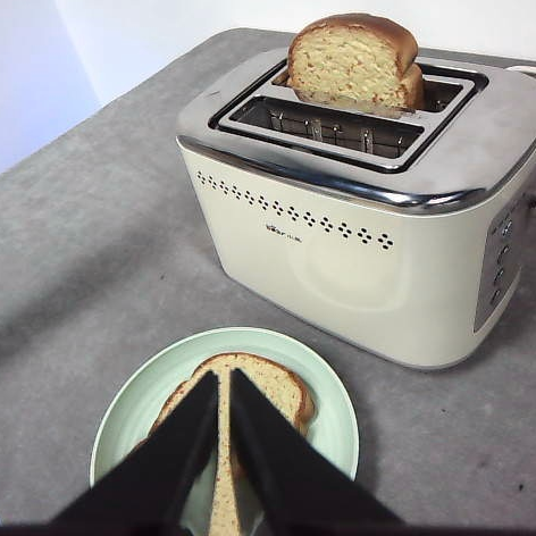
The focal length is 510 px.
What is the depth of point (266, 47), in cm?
90.6
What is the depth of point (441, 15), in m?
0.724
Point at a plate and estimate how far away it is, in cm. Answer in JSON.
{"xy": [133, 411], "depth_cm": 43.8}
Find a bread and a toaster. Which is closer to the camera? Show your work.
Bread: at (350, 59), depth ≈ 36.6 cm
Toaster: at (377, 224), depth ≈ 30.4 cm
Comparison: 30.4 < 36.6
Answer: toaster
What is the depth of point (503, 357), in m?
0.396
